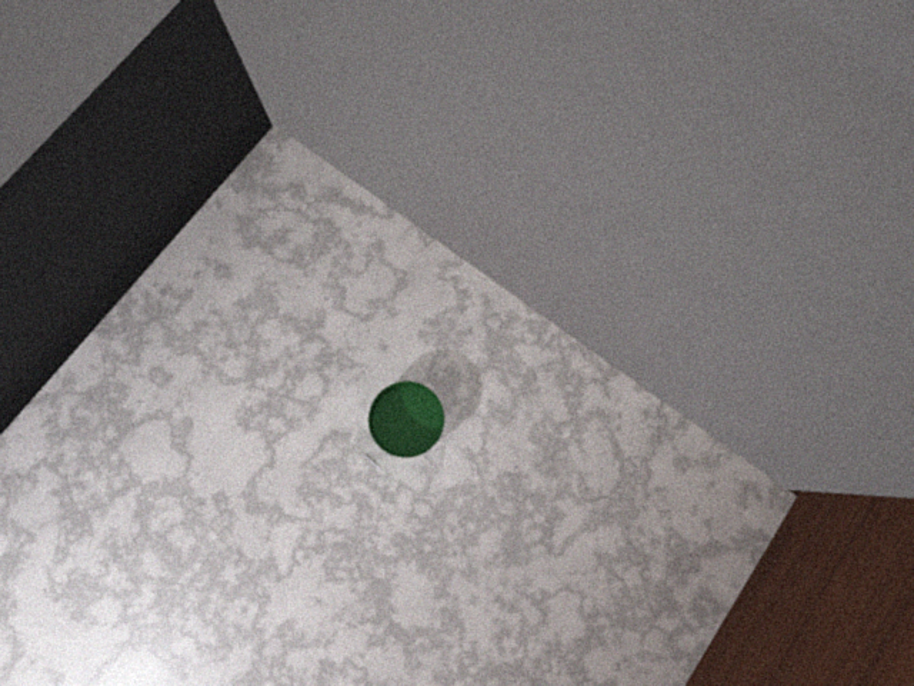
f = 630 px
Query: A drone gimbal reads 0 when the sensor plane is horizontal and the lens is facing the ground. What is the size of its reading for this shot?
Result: 11 deg.
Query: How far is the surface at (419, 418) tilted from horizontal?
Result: 0 deg.
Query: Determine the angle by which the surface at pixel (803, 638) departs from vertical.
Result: 0 deg.
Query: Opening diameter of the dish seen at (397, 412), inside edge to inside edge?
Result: 11.1 cm.
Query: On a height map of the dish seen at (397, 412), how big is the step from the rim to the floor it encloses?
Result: 3.8 cm.
